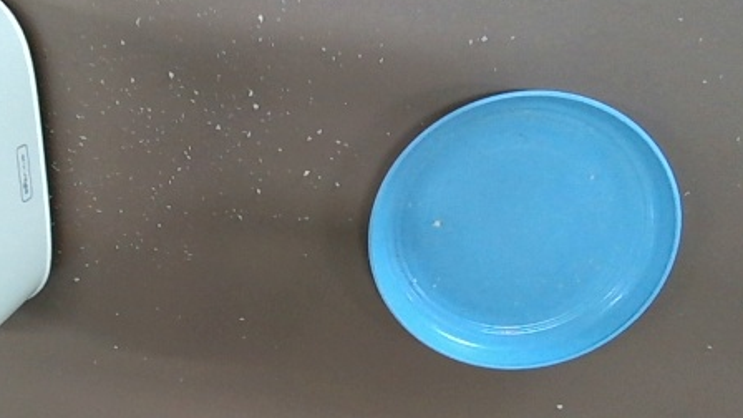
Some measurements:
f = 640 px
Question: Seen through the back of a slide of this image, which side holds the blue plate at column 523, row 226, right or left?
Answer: left

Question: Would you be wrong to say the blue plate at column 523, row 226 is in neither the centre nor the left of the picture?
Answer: no

